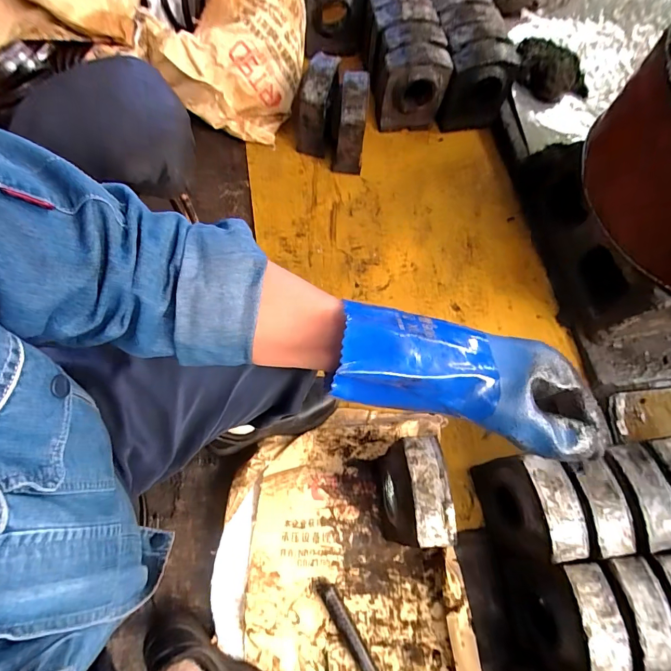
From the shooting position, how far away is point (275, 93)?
1005mm

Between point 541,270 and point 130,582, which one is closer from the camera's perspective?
point 130,582

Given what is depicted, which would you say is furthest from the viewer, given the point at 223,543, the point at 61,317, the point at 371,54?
the point at 371,54

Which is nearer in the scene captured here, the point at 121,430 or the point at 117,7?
the point at 121,430

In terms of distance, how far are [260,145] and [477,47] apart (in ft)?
1.767

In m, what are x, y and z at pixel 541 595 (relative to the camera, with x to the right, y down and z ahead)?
(0.309, 0.397, 0.613)

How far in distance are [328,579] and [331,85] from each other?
38.63 inches

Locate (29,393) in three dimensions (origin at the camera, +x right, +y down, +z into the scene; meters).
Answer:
(-0.178, 0.034, 0.220)

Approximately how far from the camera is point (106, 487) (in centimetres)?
29.6

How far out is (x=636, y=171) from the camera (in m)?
0.687

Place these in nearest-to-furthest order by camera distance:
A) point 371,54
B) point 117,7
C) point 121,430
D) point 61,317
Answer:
1. point 61,317
2. point 121,430
3. point 117,7
4. point 371,54

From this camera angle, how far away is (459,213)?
3.212 ft

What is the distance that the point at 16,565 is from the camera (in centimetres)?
20.1

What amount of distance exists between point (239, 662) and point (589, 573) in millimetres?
537

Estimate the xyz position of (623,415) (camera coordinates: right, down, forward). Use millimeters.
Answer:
(560, 160, 819)

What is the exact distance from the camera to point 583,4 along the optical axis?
1.149 metres

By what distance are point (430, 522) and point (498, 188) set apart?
2.537ft

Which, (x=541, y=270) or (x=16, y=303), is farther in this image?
(x=541, y=270)

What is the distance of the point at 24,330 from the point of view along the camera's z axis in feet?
0.714

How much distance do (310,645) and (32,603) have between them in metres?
0.562

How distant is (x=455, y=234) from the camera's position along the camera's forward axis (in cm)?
96.0

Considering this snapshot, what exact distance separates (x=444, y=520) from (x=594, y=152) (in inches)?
27.28

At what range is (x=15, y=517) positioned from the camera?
200 mm
